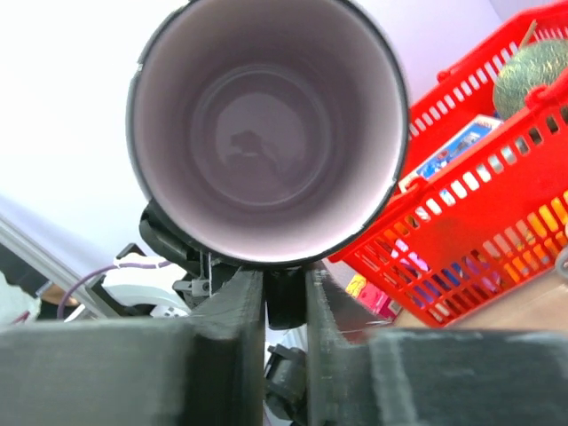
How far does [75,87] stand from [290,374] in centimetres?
67.3

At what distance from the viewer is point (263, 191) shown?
0.150 m

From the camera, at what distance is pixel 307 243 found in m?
0.127

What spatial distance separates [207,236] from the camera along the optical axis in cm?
11.4

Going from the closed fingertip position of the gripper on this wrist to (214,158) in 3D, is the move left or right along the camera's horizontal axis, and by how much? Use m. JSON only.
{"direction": "left", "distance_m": 0.030}

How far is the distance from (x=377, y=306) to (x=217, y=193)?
1.762 feet

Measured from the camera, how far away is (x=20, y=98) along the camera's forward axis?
2.214ft

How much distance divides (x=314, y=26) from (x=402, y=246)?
38.6 centimetres

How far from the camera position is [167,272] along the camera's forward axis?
42.6 cm

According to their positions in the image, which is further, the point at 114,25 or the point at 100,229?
the point at 100,229

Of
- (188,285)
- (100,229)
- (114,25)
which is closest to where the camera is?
(188,285)

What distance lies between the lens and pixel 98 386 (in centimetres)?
3.0

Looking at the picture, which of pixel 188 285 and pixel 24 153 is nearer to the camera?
pixel 188 285

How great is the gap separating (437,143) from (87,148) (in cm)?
70.5

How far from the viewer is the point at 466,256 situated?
449mm

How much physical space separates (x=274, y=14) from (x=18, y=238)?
813 millimetres

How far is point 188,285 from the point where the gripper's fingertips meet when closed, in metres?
0.256

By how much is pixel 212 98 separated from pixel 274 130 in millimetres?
28

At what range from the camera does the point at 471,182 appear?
0.408 m

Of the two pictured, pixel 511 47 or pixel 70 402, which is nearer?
pixel 70 402

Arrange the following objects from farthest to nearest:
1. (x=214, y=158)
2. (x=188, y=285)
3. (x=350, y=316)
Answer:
(x=188, y=285) > (x=214, y=158) > (x=350, y=316)

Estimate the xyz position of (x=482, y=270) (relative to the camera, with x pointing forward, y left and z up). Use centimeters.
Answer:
(46.0, -25.4, -6.9)

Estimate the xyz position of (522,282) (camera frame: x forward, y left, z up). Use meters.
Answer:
(0.470, -0.315, -0.087)

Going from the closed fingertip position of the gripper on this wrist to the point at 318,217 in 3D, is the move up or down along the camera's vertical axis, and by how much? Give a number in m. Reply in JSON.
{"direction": "up", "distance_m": 0.018}

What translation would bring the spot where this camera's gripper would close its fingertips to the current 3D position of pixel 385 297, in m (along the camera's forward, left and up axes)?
(0.469, -0.169, -0.123)

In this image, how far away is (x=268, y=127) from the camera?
14.5cm

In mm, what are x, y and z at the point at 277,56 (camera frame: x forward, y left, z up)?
(131, 5, 61)
